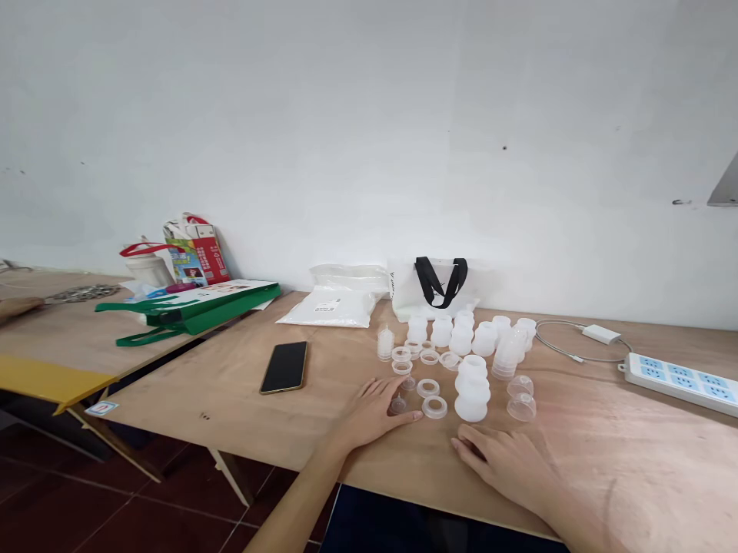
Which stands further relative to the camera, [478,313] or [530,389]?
[478,313]

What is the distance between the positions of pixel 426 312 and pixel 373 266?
0.877 feet

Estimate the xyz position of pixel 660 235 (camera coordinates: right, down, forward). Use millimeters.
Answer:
(744, -139, 551)

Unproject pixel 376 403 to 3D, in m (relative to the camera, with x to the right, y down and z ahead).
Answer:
(0.014, 0.277, 0.401)

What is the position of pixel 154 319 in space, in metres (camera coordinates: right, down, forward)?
(-0.651, 0.174, 0.825)

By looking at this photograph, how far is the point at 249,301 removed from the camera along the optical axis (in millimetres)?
854

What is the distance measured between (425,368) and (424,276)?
27.4cm

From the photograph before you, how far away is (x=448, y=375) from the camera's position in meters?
0.490

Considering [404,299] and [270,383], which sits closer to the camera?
[270,383]

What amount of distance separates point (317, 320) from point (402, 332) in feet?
0.804

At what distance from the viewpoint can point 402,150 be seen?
2.108ft

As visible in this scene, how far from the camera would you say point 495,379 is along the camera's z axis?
18.67 inches

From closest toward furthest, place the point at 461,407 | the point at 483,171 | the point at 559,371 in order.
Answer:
the point at 461,407
the point at 559,371
the point at 483,171

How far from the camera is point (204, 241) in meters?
0.932

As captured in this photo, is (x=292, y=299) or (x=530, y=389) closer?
(x=530, y=389)

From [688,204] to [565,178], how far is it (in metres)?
0.300

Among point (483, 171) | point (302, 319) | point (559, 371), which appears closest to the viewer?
point (559, 371)

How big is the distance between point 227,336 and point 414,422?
572mm

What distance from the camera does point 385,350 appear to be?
55.6 cm

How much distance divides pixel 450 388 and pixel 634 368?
1.280ft

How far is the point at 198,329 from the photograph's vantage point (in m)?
0.727

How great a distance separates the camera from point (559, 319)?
0.680 meters

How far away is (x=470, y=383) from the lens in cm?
36.3
